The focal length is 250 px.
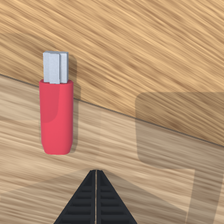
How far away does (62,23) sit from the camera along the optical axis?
0.127 m

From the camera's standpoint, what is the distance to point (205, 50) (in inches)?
5.32

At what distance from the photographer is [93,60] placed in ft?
0.442

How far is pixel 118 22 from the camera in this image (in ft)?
0.419

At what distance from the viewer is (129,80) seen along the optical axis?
0.458 feet

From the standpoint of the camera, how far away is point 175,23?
0.129 metres

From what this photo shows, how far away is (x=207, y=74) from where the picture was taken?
0.140 meters

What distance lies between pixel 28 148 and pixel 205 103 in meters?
0.107

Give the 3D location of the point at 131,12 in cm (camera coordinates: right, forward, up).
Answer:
(1.0, 12.6, 5.1)

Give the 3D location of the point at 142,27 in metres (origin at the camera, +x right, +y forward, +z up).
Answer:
(0.016, 0.129, 0.044)

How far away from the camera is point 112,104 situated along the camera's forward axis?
0.145 m

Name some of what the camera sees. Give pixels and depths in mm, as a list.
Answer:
- plug (56, 104): 128 mm
